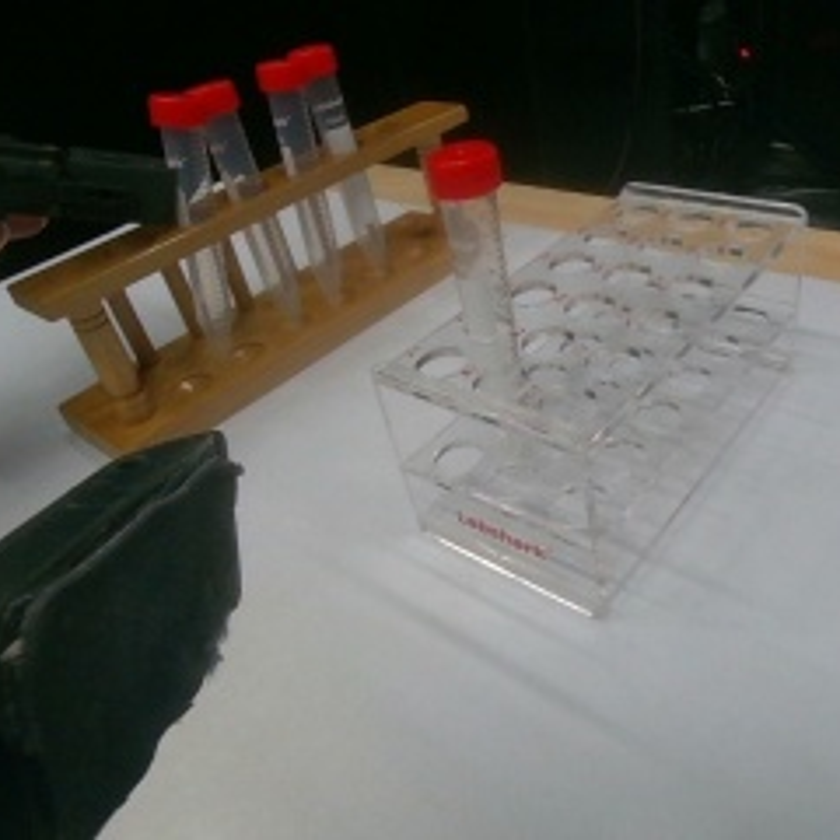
To grasp the red cap seen at column 463, row 166, what opening width is needed?
Roughly 0.020 meters.

quick check: the red cap seen at column 463, row 166 or the wooden tube rack seen at column 169, row 390 closer to cam?
The red cap, by the look of it.

